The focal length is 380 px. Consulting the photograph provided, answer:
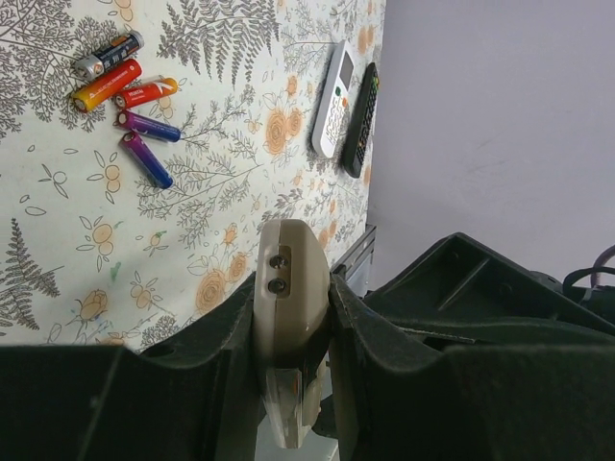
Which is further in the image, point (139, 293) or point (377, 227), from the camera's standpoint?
point (377, 227)

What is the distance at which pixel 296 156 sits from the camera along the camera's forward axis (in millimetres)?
434

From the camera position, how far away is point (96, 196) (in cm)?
21.4

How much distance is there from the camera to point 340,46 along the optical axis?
45.8cm

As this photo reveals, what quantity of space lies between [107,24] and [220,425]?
0.220 metres

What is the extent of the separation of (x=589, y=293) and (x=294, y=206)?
29.8 cm

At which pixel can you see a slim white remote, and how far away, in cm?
(332,97), 44.8 cm

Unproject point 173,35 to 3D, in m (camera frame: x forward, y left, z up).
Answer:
(0.242, 0.082, 0.129)

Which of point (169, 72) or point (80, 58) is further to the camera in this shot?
point (169, 72)

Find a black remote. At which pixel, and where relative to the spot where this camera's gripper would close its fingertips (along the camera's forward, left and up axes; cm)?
(361,120), offset (42.3, -9.5, 19.1)

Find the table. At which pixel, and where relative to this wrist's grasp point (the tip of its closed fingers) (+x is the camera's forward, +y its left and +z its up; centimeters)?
(130, 97), offset (6.2, 9.5, 9.5)

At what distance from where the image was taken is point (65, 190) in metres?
0.198

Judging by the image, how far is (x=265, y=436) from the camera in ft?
1.586

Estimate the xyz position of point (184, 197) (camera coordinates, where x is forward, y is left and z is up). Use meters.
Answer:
(0.281, 0.086, 0.027)

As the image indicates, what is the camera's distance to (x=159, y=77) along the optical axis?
24.0 cm

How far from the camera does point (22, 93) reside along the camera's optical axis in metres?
0.171

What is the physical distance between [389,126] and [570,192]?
13.27 inches

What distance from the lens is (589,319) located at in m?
0.167

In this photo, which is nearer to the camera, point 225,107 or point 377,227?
point 225,107
